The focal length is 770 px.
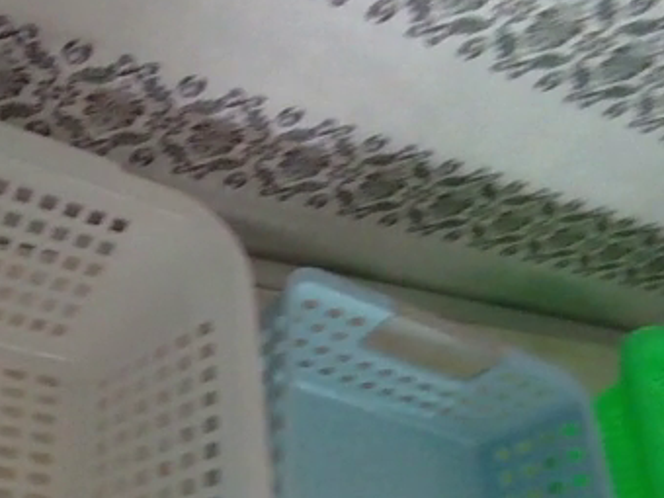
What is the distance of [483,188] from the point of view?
0.513 metres

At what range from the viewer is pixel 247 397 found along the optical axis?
288 mm

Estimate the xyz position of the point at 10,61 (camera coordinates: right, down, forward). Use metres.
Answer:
(-0.146, -0.086, 0.335)

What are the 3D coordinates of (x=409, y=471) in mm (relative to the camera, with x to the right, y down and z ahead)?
(44, 132, 464)

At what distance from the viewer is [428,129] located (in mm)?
450

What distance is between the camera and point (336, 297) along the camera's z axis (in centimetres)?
38.6

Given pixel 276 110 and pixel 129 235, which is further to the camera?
pixel 276 110

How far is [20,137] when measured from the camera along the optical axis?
0.932ft

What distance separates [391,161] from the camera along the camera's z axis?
466 millimetres

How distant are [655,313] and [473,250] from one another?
10.23 inches

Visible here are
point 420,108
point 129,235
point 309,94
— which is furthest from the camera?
point 420,108

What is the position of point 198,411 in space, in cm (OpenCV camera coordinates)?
(-5.2, 6.3, 29.5)

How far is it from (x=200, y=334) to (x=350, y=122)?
0.168 meters

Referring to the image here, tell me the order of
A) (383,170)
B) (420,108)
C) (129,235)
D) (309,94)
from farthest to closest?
(383,170) > (420,108) > (309,94) > (129,235)

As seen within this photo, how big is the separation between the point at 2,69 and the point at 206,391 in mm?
177

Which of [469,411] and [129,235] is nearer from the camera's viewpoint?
[129,235]

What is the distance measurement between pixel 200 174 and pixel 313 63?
95 millimetres

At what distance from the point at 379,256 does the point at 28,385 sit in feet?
0.936

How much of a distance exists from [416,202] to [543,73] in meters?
0.115

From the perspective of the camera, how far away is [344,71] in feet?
1.292

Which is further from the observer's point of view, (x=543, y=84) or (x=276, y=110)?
(x=543, y=84)

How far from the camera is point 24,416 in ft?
1.073

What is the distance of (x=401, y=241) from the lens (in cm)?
54.5
